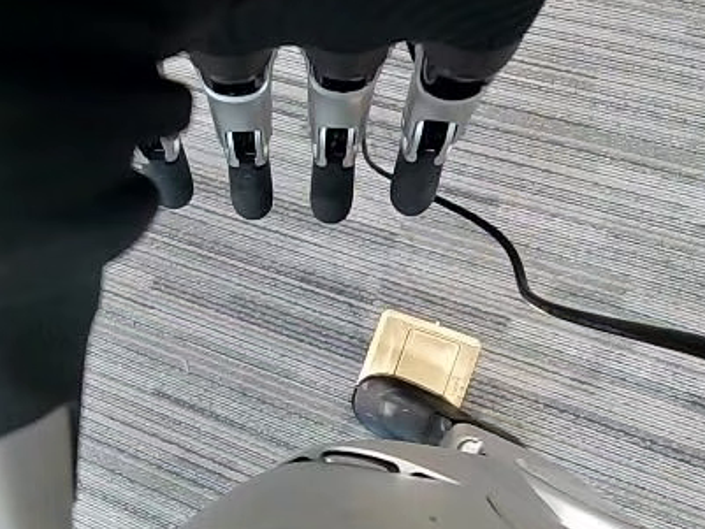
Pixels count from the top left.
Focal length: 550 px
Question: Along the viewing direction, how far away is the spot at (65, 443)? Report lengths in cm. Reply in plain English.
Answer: 6.8 cm.

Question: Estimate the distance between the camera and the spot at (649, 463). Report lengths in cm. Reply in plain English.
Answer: Approximately 56.1 cm.

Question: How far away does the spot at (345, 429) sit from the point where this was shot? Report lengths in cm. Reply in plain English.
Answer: Maybe 58.1 cm.

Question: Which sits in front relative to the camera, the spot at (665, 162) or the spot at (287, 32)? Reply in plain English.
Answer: The spot at (287, 32) is closer to the camera.

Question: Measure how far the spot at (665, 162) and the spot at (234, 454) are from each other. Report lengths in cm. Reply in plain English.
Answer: Close to 53.7 cm.

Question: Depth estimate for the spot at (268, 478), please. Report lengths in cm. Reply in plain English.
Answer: 12.1 cm, roughly.

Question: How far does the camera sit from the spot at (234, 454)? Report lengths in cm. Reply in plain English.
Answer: Depth: 58.0 cm.

